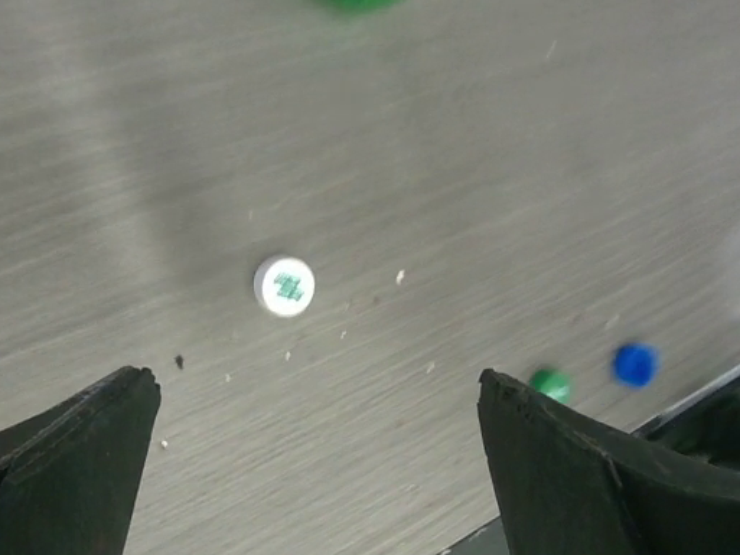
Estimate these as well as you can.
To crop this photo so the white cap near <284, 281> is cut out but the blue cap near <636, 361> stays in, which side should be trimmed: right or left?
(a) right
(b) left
b
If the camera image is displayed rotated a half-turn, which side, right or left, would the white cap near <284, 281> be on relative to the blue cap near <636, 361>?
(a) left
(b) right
b
